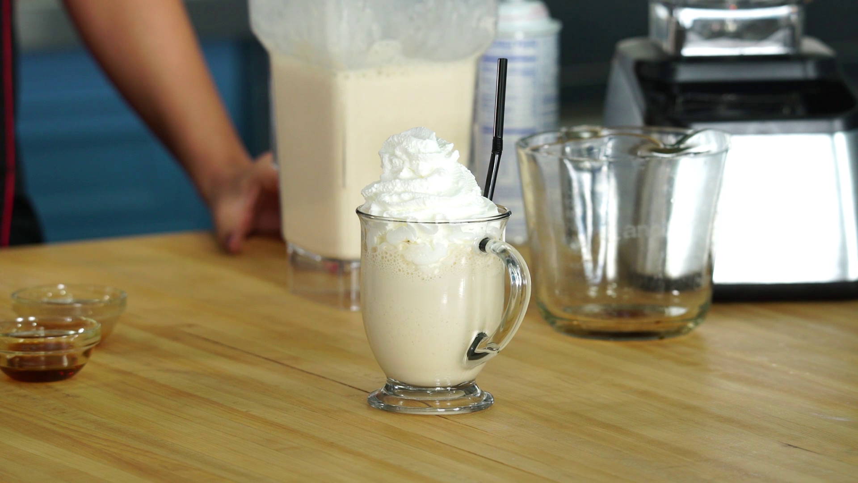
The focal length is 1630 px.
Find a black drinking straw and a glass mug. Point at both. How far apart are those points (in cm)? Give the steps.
Black drinking straw: pixel (497, 130), depth ≈ 115.4 cm
Glass mug: pixel (439, 307), depth ≈ 110.8 cm
Gap across the image ≈ 13.0 cm
Depth gap = 115.4 − 110.8 = 4.6 cm
Distance = √(gap across the image² + depth gap²) = √(13.0² + 4.6²) = 13.8 cm
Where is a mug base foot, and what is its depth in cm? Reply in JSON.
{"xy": [430, 399], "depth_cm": 115.2}
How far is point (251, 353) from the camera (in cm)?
129.9
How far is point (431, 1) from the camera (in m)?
1.402
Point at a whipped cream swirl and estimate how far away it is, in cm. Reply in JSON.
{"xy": [425, 199], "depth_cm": 109.8}
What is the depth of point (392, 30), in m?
1.386
